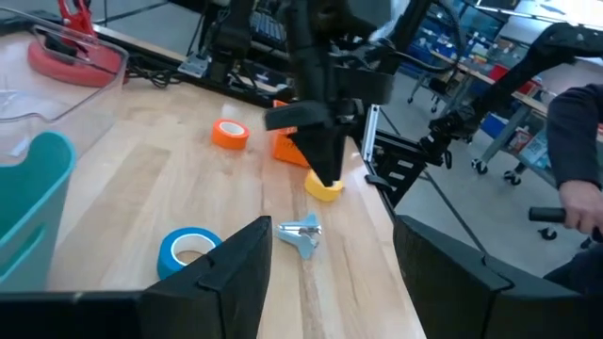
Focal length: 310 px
- TCP centering move for the tape roll located at x=193, y=239: left: 12 centimeters / down: 11 centimeters
- sideways alignment to the orange basket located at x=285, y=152: left: 4 centimeters
- TCP to the yellow tape along tool axis: 35 centimeters
- TCP advance needed to reach the orange basket: 42 centimeters
- fingers to the tape roll located at x=193, y=239 forward along the gripper's axis: 17 centimeters
